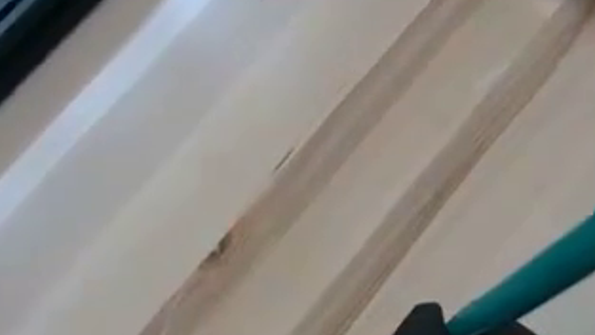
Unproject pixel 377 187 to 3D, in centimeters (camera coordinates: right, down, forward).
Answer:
(2.7, 0.7, 20.5)

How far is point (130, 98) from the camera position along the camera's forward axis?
0.27 meters

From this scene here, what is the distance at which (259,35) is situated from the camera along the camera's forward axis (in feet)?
0.85

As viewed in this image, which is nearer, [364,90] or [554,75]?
[554,75]

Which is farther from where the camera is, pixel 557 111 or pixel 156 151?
pixel 156 151

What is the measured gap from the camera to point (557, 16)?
20.9 centimetres

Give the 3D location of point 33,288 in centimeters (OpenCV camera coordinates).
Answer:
(-9.7, 4.6, 24.1)

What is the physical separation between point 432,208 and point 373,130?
38 mm

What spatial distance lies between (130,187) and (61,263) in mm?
37

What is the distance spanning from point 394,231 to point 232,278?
5.7 centimetres

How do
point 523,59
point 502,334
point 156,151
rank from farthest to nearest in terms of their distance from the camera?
point 156,151 > point 523,59 > point 502,334

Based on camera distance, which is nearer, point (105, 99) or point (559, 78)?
point (559, 78)

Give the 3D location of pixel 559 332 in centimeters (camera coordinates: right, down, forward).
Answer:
(7.4, 4.6, 16.1)

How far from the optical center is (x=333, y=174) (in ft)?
0.70

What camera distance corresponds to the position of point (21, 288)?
0.798ft

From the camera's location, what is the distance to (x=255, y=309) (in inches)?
7.93

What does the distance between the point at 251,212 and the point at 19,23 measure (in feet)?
0.48

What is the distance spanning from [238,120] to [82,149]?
0.227 feet

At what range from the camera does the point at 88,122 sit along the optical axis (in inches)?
10.67

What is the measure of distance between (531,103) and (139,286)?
0.487 feet

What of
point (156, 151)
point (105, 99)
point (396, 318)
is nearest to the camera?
point (396, 318)

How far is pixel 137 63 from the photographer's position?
276 mm

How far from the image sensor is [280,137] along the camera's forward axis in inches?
9.05
